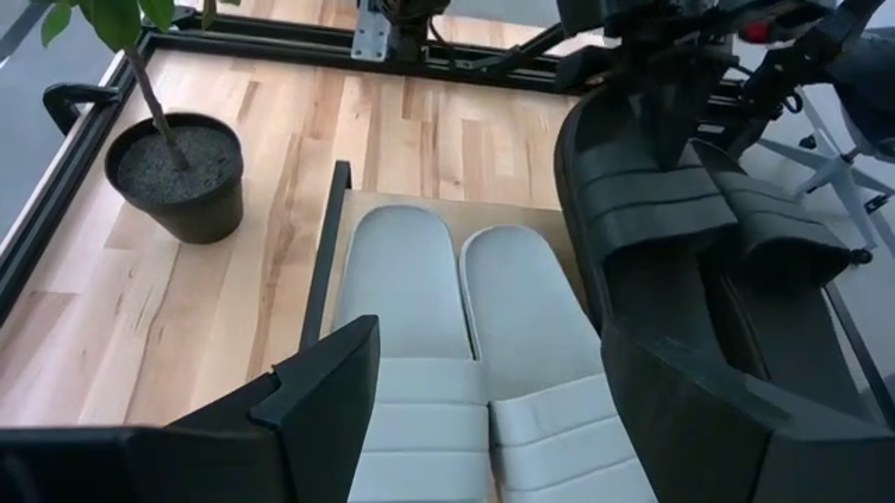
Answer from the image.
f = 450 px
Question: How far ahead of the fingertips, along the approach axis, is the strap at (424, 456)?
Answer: It's 10.1 cm.

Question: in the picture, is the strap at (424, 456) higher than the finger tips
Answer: No.

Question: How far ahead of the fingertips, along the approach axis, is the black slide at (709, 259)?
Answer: It's 23.4 cm.

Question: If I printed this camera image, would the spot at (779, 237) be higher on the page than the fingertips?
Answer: Yes.

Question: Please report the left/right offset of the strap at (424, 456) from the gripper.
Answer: For the strap at (424, 456): 2.5 cm left.

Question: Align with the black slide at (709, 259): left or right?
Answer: right

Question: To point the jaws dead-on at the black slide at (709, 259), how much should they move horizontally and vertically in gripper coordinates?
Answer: Shift 19.1 cm right and 6.7 cm down.

